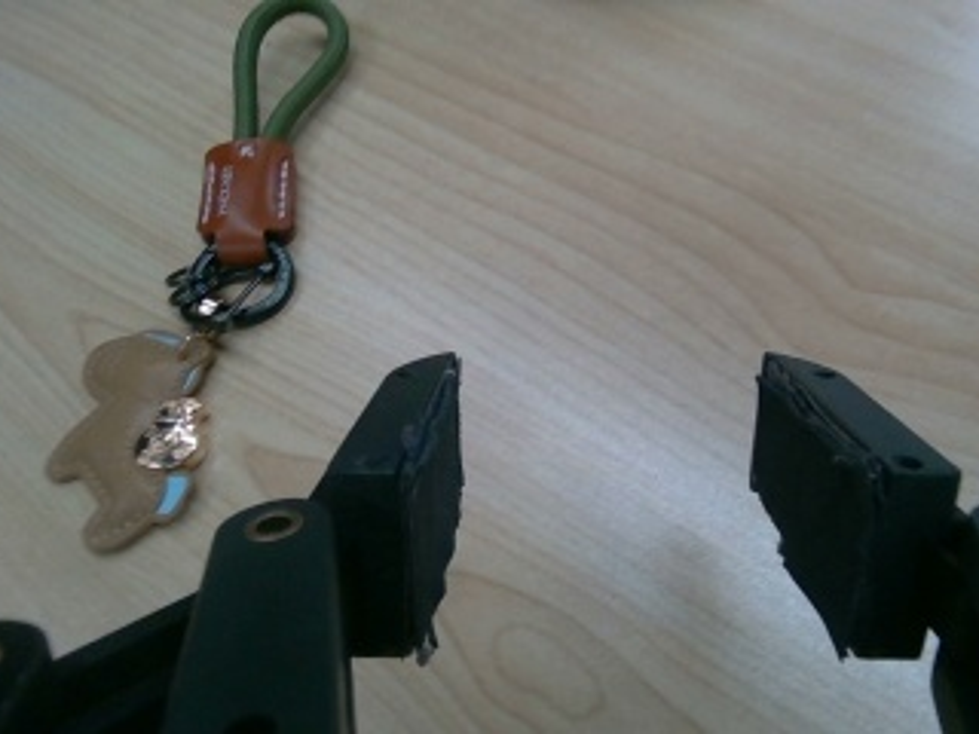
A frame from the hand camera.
Judging by the image, how wide do you think the brown leather tag near (249, 172) is? Tell me briefly. -> About 1.0 inches.
What distance is the brown leather tag near (249, 172) from the camera at? Tell me briefly. -> Maybe 7.5 inches.
Tell me the distance between the brown leather tag near (249, 172) and the tan dog-shaped charm near (133, 451). Tell me briefly. -> Around 3.3 inches.
